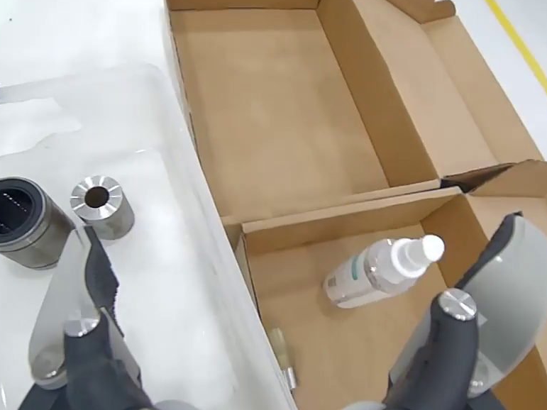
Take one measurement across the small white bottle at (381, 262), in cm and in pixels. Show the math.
True size ≈ 3.7 cm
Edge pixels: (370, 245), (400, 292)
Size in the image = √((400 − 370)² + (292 − 245)²) = 56 px
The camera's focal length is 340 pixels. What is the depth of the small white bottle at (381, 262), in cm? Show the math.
Depth = focal length × true size / size in the image = 340 × 3.7 / 56 = 22.5 cm
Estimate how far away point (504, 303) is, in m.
0.082
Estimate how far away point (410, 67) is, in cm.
39.5
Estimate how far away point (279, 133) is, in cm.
37.3
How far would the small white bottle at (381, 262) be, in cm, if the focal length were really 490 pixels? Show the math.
Depth = focal length × true size / size in the image = 490 × 3.7 / 56 = 32.4 cm
